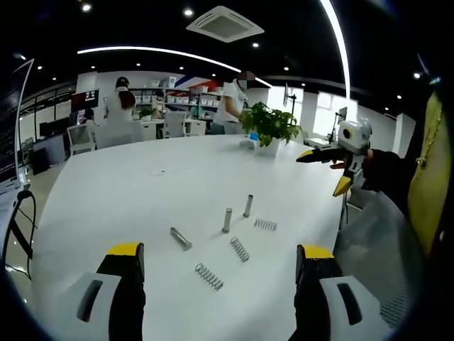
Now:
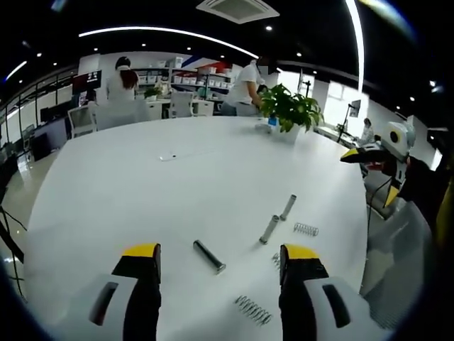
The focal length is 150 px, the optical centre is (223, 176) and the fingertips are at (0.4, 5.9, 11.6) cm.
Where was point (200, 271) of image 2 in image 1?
[173, 249]
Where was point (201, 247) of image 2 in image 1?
[175, 232]
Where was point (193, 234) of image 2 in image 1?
[171, 224]
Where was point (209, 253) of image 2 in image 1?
[180, 236]
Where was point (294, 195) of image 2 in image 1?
[251, 195]
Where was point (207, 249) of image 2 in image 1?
[180, 233]
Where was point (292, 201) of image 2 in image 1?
[250, 200]
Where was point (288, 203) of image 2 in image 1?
[247, 202]
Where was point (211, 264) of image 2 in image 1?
[181, 243]
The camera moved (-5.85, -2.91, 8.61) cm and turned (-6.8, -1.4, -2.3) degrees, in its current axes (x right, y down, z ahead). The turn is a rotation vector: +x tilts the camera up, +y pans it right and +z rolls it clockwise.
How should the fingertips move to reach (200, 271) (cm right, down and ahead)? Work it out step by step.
Match in image 1: (173, 249)
Lens distortion: too large to triangulate
Depth ≈ 17.2 cm
Right of the camera ≈ -3.1 cm
Down from the camera ≈ 12.8 cm
Offset = (right, down, depth) − fingertips = (-3.1, 12.8, 17.2) − (0.4, 5.9, 11.6) = (-3.5, 6.9, 5.6) cm
Between the fingers? no
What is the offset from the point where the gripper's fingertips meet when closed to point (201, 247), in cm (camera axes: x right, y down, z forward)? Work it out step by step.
Match in image 1: (175, 232)
Lens distortion: small
With the camera's turn undone = (175, 232) rotated by (6.8, 1.4, 2.3) degrees = (179, 210)
Disparity in y = 210 − 247 = -37 px
Pixels from centre = 210 − 176 = 34 px
Depth = (focal length × move down − pixels from centre × move ahead) ÷ disparity = (150 × (-2.91) − 34 × 8.61) ÷ (-37) = (-436.5 − 292.74) ÷ (-37) = -729.24 ÷ (-37) = 19.7 cm
Right of the camera ≈ -3.1 cm
Down from the camera ≈ 10.2 cm
Offset = (right, down, depth) − fingertips = (-3.1, 10.2, 19.7) − (0.4, 5.9, 11.6) = (-3.5, 4.3, 8.1) cm
Between the fingers? no
